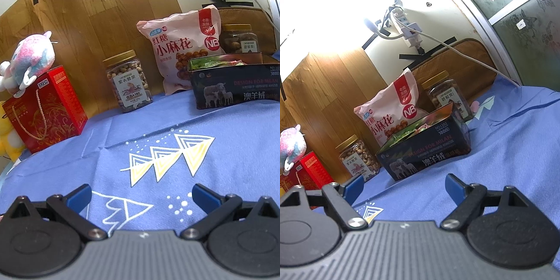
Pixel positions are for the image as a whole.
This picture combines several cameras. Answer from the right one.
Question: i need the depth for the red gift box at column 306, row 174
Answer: It's roughly 17.7 inches from the lens.

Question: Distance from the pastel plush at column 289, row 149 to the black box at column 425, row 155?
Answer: I'd say 18.3 inches.

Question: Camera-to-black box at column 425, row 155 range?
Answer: Maybe 12.8 inches.

